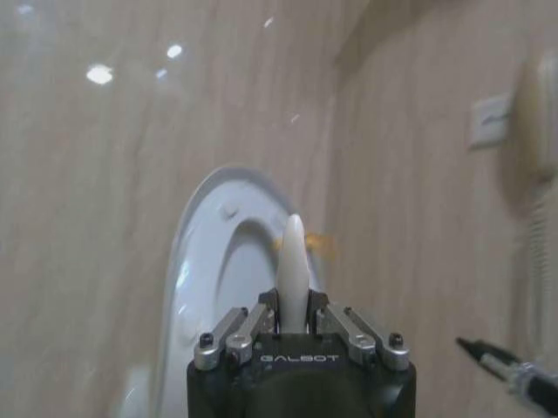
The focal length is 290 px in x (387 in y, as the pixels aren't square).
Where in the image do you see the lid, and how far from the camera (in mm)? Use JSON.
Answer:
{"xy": [206, 261], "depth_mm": 566}

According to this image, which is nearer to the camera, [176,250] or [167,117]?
[176,250]

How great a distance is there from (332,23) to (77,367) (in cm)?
122.2

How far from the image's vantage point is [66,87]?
2.186 ft

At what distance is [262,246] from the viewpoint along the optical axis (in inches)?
26.53

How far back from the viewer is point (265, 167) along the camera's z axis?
0.979 meters

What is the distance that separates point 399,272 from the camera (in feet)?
2.712

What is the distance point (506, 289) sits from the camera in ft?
2.023

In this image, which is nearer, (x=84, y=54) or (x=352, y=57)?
(x=84, y=54)

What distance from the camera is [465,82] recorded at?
2.475 feet

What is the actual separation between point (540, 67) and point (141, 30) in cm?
95.3

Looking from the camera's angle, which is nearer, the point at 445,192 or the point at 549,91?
the point at 549,91

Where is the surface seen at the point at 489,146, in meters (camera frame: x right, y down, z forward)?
(0.526, -0.125, 0.686)

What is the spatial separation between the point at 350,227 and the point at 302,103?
399mm

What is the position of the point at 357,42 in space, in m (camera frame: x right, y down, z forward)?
(0.315, -0.510, 1.107)

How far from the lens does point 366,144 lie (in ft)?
3.299

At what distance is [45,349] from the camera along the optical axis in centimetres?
59.3

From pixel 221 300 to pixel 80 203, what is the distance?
38.0 cm

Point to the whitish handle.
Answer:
(293, 252)
